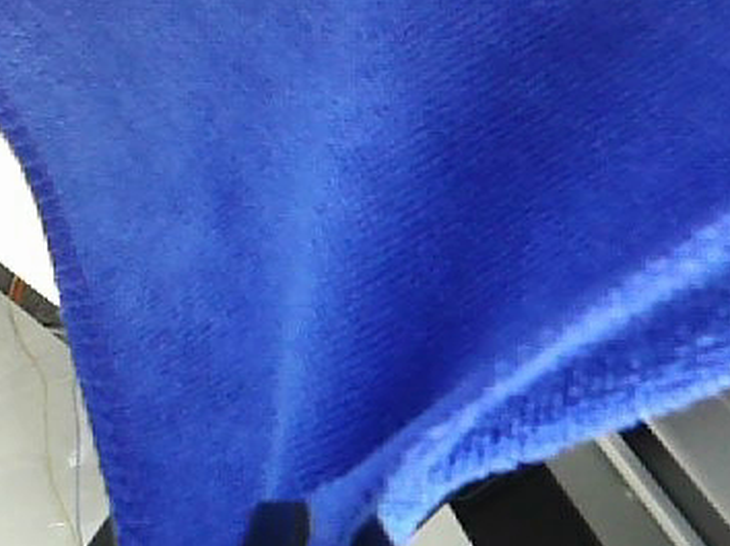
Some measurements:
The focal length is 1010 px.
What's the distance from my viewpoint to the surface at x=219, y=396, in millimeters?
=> 145
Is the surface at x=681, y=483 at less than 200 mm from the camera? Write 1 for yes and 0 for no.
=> 0
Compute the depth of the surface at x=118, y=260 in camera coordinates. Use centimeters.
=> 15.7
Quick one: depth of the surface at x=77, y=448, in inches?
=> 34.9
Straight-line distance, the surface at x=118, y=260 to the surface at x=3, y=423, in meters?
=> 0.718
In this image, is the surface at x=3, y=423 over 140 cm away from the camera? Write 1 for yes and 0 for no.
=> 0
